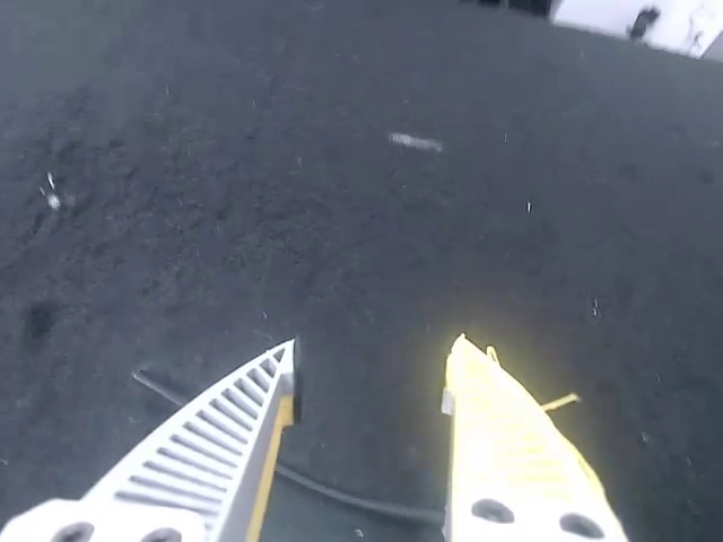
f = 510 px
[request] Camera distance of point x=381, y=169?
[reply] 0.290m
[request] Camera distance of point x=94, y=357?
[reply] 0.211m
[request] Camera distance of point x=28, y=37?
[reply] 0.306m
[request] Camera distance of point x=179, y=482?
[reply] 0.080m
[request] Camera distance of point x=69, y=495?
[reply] 0.184m
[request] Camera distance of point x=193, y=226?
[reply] 0.251m
